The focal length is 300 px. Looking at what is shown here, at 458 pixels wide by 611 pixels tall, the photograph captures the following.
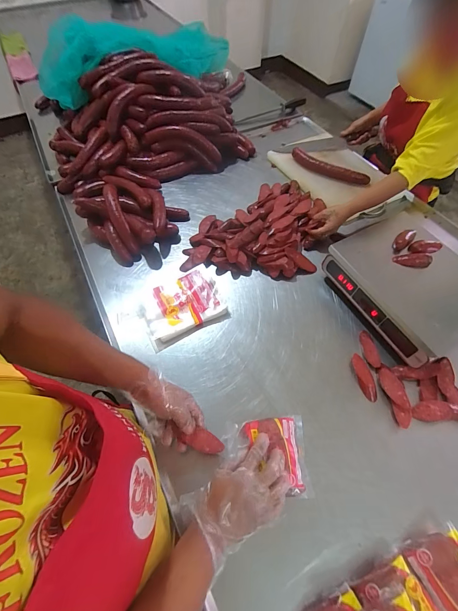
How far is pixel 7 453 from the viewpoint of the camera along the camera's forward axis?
24.0 centimetres

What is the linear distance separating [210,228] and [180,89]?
23.20 inches

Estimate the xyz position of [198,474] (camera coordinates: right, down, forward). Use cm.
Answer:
(-6.1, 34.0, 59.8)

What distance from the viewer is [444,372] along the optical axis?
664 mm

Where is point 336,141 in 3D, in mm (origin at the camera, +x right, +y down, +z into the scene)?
(413, -628, 1134)

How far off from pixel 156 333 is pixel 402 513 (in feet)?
2.025

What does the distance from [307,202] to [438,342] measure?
0.575 metres

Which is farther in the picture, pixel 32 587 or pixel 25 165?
pixel 25 165

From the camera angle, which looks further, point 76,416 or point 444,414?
point 444,414

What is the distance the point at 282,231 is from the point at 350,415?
0.511 metres

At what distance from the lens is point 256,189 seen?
3.467ft

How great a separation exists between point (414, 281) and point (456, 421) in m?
0.319

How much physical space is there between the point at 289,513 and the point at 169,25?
9.474 ft

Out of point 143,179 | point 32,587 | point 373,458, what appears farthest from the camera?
point 143,179

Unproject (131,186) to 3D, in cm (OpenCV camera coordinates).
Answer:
(-31.5, -38.7, 96.1)

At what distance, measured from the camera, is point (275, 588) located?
49.4 centimetres

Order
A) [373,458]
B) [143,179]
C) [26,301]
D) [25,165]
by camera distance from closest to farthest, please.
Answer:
[26,301]
[373,458]
[143,179]
[25,165]

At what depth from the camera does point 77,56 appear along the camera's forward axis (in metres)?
1.080

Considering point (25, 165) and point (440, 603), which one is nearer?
point (440, 603)

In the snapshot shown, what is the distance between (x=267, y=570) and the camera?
0.507 metres

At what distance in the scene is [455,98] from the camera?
76.3 cm

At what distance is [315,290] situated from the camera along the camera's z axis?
32.35 inches

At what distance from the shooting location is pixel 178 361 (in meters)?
0.711
